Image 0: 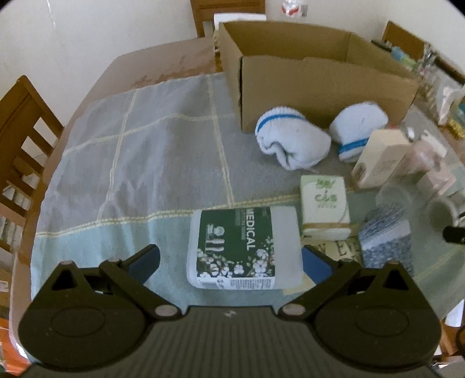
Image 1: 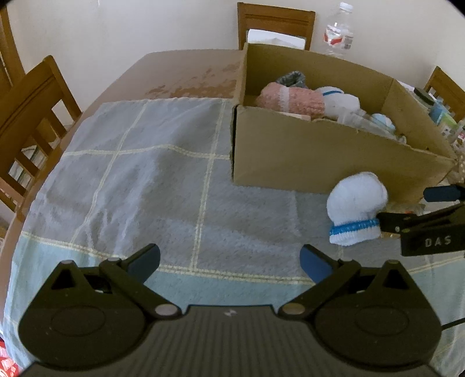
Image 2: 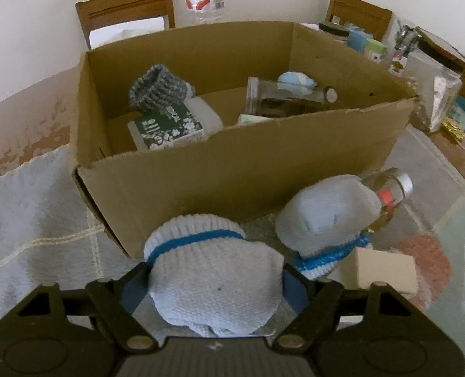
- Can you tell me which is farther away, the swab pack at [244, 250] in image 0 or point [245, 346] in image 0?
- The swab pack at [244, 250] in image 0 is further.
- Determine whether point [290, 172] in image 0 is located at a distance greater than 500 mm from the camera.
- No.
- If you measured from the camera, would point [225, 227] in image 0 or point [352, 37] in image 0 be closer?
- Point [225, 227] in image 0 is nearer the lens.
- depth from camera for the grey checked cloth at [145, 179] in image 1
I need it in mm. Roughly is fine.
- Roughly 249 mm.
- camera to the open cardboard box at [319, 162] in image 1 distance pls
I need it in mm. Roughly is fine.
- Looks like 200 mm.
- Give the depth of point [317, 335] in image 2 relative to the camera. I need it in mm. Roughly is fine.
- Its depth is about 59 mm.
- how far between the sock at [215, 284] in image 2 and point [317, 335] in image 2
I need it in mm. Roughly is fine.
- My estimate is 70 mm.
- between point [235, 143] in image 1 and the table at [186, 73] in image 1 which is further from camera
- The table at [186, 73] in image 1 is further away.
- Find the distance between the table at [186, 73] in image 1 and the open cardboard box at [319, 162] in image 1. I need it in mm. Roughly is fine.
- ~412 mm
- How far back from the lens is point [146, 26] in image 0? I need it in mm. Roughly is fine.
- 840 mm or so.
